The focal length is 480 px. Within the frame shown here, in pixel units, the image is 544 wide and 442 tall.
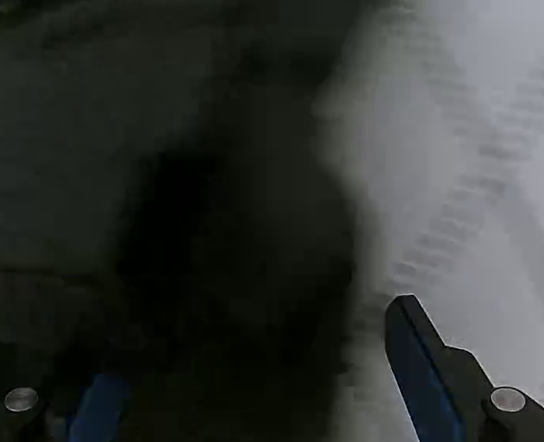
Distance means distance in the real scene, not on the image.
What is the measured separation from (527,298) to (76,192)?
4.11 inches

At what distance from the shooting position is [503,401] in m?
0.07

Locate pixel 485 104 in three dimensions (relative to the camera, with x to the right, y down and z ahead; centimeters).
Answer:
(3.9, -2.1, 8.0)

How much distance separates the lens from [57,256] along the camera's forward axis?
0.11 m

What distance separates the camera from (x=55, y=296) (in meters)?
0.12

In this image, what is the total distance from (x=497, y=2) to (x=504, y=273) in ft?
0.17

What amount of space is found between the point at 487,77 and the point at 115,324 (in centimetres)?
10.0

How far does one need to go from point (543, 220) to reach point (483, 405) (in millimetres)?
35

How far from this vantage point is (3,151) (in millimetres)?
114

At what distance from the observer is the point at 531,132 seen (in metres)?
0.08

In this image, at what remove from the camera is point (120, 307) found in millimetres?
113

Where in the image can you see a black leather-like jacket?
[16, 56]

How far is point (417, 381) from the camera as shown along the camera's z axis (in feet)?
0.28

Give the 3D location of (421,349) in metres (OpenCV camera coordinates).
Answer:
(0.028, 0.025, 0.086)

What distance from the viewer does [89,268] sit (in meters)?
0.11
